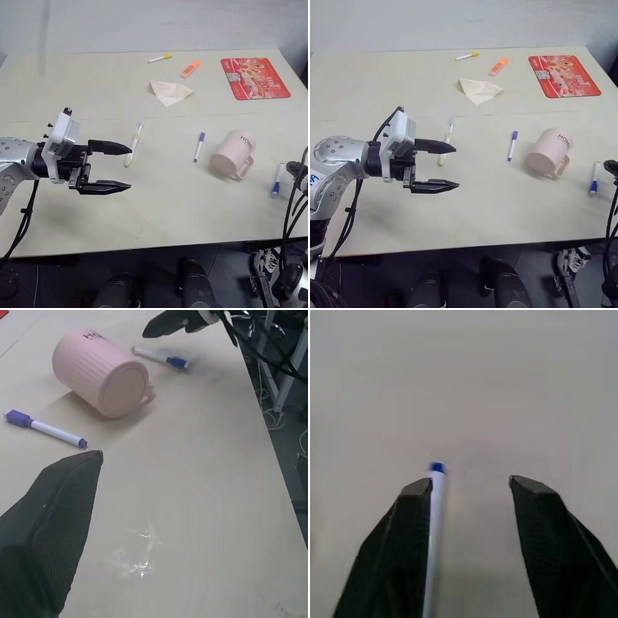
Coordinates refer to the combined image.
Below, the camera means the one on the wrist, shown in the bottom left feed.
Question: How far from the camera would you say the mug at [97, 374] is, in cm?
Answer: 29.9

Question: Tell me the width of the mug at [97, 374] in the real world. Measure in cm.
Answer: 7.1

Question: Tell me how long the mug at [97, 374] is, end to end. Measure in cm.
Answer: 11.6

